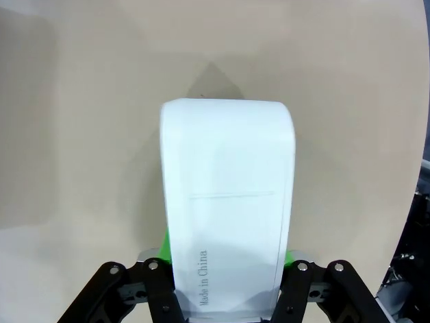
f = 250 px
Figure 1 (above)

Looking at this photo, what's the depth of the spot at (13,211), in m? About 0.164 meters
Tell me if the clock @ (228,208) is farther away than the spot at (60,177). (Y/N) N
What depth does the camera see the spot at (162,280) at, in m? About 0.088 meters
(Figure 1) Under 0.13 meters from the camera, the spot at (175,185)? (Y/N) Y
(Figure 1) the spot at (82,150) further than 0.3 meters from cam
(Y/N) N
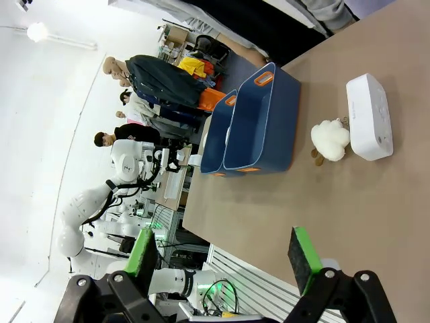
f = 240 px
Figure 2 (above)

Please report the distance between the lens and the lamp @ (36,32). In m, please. About 2.062 meters
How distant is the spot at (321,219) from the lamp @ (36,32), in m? About 3.368 meters
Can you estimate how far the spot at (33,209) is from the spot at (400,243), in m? About 5.011 meters
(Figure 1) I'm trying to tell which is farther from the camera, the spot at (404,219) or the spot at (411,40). The spot at (404,219)
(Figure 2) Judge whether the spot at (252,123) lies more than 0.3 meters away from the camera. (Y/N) Y
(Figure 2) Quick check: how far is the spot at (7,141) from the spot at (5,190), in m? About 0.916 meters
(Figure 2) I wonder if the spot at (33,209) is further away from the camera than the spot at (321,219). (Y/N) Y
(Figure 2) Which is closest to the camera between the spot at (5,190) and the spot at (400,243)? The spot at (400,243)
